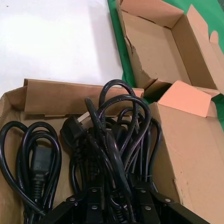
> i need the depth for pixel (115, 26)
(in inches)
16.0in
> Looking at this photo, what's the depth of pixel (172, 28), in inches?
20.1in
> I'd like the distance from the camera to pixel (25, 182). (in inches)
7.5in
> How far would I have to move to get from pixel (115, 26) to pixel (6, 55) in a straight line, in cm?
24.1cm
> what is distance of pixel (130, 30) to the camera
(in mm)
424mm
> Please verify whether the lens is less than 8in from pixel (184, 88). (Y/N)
N
